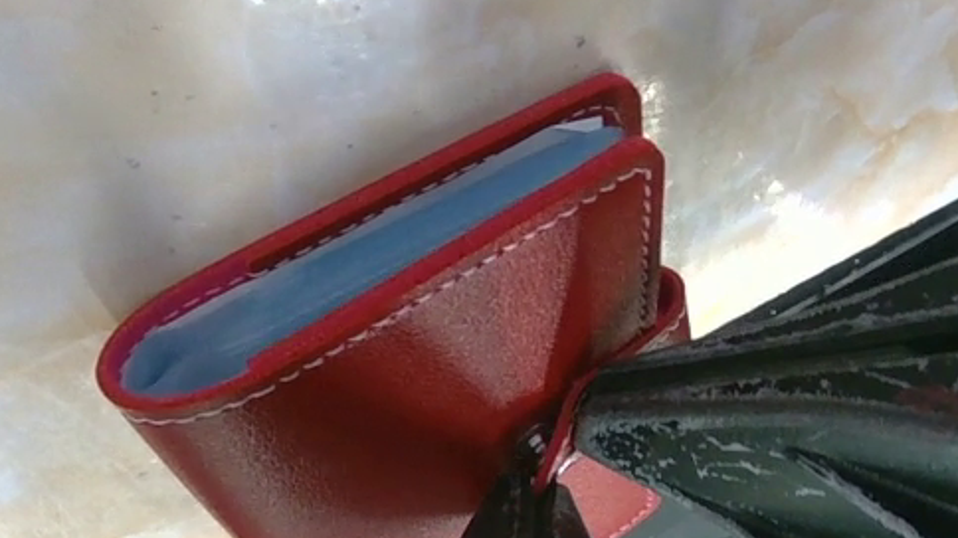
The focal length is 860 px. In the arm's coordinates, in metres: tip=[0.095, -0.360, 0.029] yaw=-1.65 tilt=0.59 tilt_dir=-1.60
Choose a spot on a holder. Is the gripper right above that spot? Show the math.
Holder: pixel (468, 364)
Going straight down, the gripper lands at: (471, 433)
Gap right in the picture ~ -0.010 m
Gap up in the picture ~ 0.040 m
Picture right, in the arm's axes = (cos(yaw), sin(yaw)) = (cos(-1.65), sin(-1.65)) = (-0.079, -0.997)
Picture up, in the arm's axes = (-sin(yaw), cos(yaw)) = (0.997, -0.079)
Move = gap right * picture right + gap up * picture up = -0.010 * (-0.079, -0.997) + 0.040 * (0.997, -0.079) = (0.041, 0.007) m
New position = tip + move = (0.095, -0.360) + (0.041, 0.007) = (0.136, -0.353) m
Length of the move = sqrt(0.041**2 + 0.007**2) = 0.042 m
Lined up (within 0.02 m)? 0.042 >= 0.02, so no
